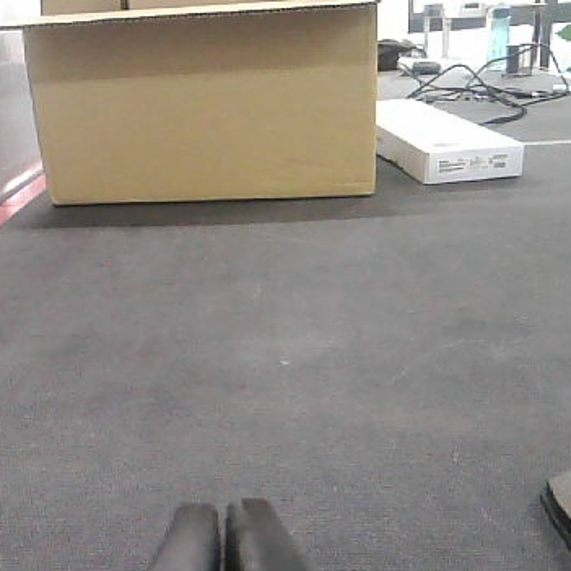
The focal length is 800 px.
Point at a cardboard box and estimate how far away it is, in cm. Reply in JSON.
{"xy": [243, 98], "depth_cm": 106.3}
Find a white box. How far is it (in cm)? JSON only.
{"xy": [441, 147], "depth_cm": 114.6}
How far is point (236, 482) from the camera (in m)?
0.461
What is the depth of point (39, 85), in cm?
108.2
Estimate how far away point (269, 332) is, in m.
0.663
